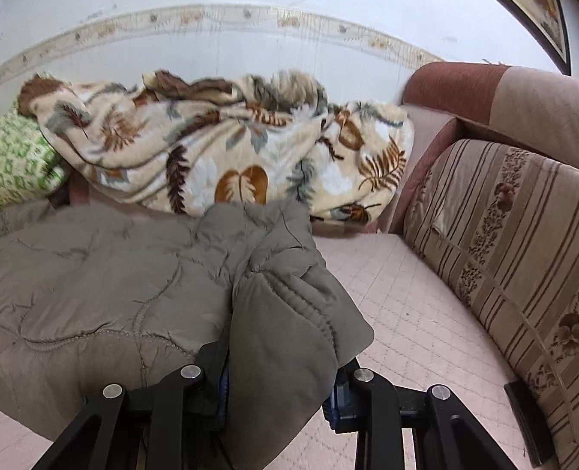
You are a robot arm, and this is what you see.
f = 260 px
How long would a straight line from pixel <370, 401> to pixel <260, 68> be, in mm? 860 millimeters.
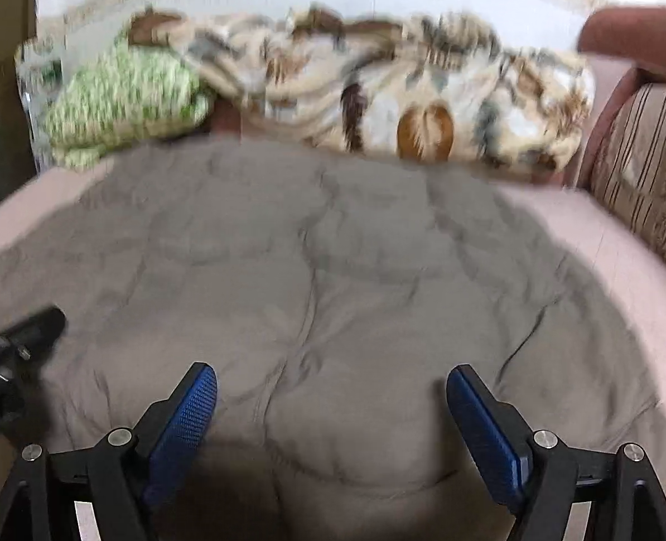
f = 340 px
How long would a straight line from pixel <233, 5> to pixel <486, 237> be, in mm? 1001 millimeters.
